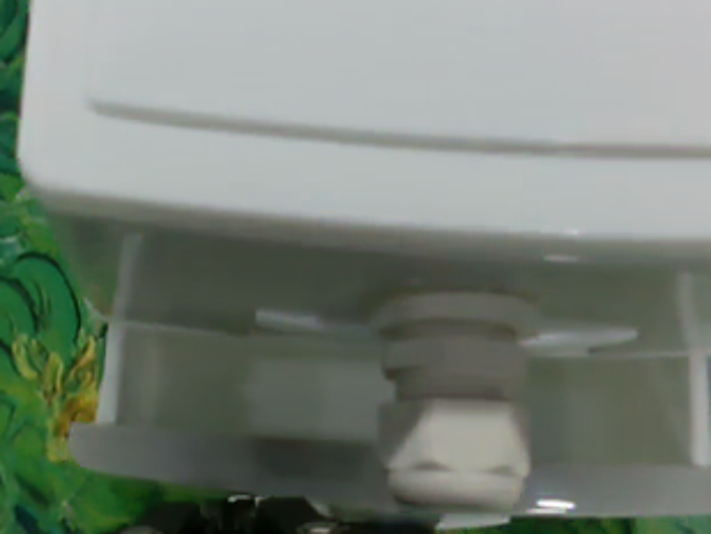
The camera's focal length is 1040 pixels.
**Question:** Point [482, 348] vs point [258, 420]: is the first one nearer the camera? Return a boolean.
**Answer:** True

**Question:** Find out if point [109, 12] is farther than 22 cm from the camera
Return a boolean.
**Answer:** False

**Question:** dist point [445, 159] to point [700, 210]? I need it in cm. No need to be exact.
**Answer:** 4 cm.

**Question:** From this vantage point, how far off is point [86, 164]? I need it in cm. No need to be exact.
**Answer:** 16 cm.

**Question:** Where along the depth axis is point [436, 86], counting from the camera? I need it in cm. No need to be exact.
**Answer:** 18 cm.

